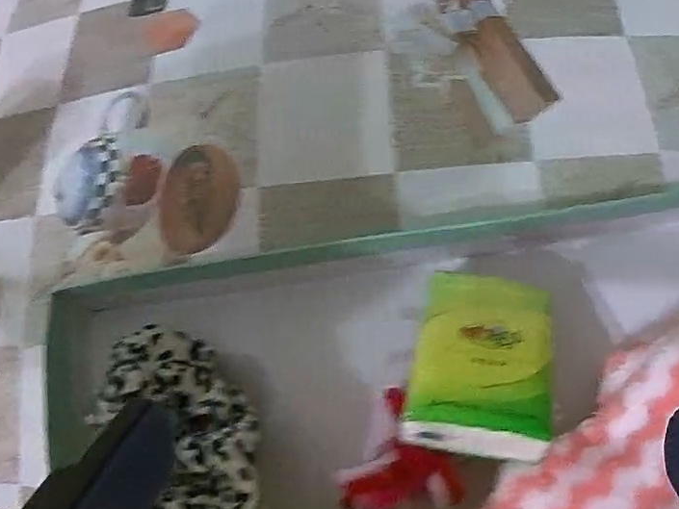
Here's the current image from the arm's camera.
(1) Range to the green tissue pack at pixel column 481, row 395 (inches)? Answer in a sentence.
Solution: Measured from the camera, the green tissue pack at pixel column 481, row 395 is 7.0 in away.
(2) Is the green tissue pack at pixel column 481, row 395's width under 3 in?
Solution: Yep.
